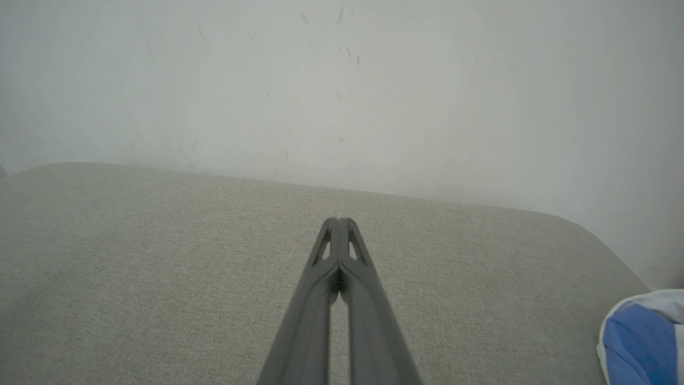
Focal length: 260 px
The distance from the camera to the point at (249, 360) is 8.0 inches.
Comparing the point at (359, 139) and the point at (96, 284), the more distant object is the point at (359, 139).
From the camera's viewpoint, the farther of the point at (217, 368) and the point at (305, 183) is the point at (305, 183).
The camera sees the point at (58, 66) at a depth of 23.0 inches.
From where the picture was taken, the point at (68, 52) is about 22.2 inches away.
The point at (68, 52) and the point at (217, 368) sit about 30.6 inches from each other.
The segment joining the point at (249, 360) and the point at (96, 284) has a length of 7.1 inches.
